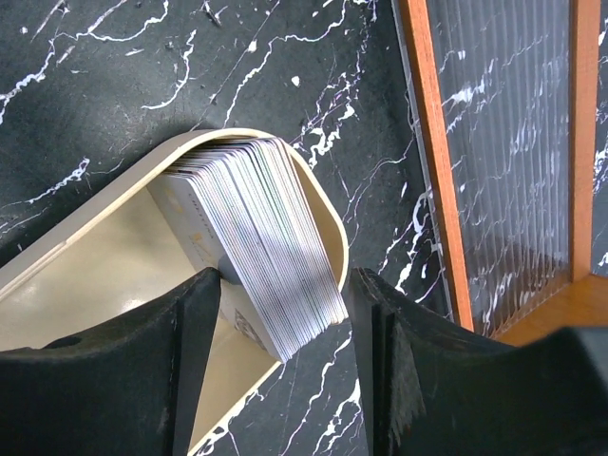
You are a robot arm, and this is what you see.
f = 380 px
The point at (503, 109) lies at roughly 10.9 inches from the camera.
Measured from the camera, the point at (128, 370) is 2.6 inches away.
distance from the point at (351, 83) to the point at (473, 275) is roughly 7.7 inches
